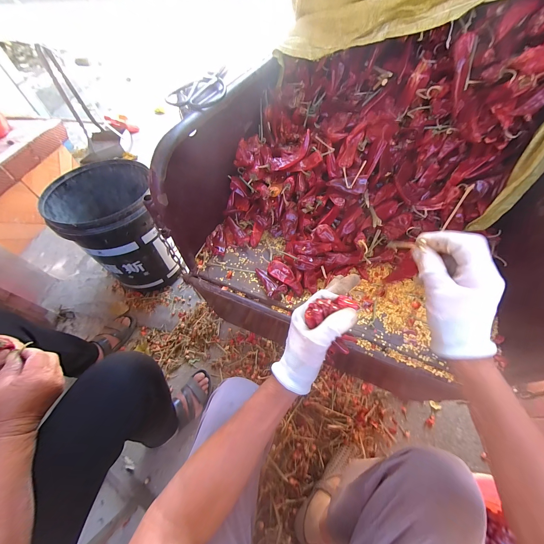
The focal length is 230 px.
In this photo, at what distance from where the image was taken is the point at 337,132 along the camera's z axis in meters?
0.434

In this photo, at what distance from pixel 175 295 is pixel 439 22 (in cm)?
93.7

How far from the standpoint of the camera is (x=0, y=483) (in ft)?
0.890

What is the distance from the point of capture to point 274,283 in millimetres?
419

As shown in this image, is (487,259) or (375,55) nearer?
(487,259)

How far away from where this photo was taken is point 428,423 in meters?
0.672

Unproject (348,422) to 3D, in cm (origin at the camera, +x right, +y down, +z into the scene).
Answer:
(21.8, 42.6, 65.5)

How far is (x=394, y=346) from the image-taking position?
35.9 cm

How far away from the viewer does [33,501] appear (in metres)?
0.286

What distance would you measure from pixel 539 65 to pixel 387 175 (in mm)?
217

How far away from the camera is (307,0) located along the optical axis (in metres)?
0.414

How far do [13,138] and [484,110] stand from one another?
58.77 inches

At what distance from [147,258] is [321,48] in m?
0.696

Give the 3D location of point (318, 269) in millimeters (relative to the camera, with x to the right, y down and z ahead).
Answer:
(84, -4, 418)

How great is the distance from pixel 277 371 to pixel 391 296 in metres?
0.247

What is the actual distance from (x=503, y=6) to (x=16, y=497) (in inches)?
35.50

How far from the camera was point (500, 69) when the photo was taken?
1.110ft

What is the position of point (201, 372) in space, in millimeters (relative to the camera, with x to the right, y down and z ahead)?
(-227, 322, 739)

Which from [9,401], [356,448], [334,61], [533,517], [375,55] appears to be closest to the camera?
[533,517]

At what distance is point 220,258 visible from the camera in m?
0.465

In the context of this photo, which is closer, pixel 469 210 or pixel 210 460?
pixel 210 460

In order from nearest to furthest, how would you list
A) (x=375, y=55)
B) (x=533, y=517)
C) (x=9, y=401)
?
(x=533, y=517) < (x=9, y=401) < (x=375, y=55)
